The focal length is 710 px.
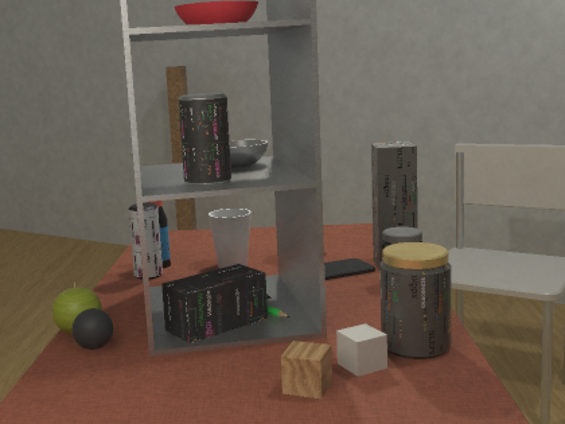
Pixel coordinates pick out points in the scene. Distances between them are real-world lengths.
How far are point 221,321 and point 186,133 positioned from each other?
26.7 cm

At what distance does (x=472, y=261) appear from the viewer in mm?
2552

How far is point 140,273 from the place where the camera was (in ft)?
4.212

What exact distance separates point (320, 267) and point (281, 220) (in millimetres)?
233

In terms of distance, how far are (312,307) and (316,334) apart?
50 millimetres

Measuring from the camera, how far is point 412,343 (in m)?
0.913

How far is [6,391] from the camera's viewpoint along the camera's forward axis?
2672 millimetres

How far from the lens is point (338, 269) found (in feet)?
4.201

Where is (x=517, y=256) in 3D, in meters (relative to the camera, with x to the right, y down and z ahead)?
(0.823, 0.156, 2.598)

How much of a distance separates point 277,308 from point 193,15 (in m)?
0.458

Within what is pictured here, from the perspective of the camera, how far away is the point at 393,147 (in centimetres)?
124.5

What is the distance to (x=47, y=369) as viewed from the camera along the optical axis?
91.7 centimetres

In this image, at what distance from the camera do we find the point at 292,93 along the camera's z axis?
104.2 cm

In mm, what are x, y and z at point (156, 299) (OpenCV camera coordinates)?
(-206, 143, 1155)

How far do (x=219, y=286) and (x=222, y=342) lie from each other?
7.7 cm

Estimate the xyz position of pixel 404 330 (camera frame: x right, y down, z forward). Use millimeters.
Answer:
(151, 148, 913)

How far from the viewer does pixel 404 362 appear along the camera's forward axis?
0.913m
